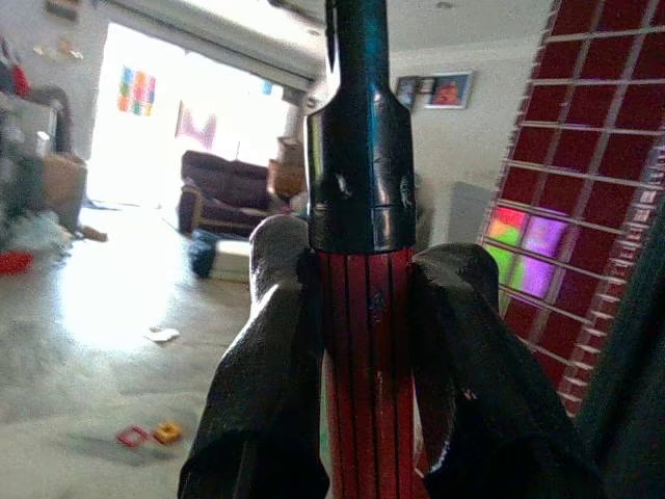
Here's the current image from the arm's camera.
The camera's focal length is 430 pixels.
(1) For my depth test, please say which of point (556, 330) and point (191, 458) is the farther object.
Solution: point (556, 330)
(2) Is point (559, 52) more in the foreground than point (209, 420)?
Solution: no
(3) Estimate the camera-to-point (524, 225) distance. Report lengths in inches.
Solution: 20.4
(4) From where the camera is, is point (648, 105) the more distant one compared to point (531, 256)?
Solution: no
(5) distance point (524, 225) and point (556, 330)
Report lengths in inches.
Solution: 5.1
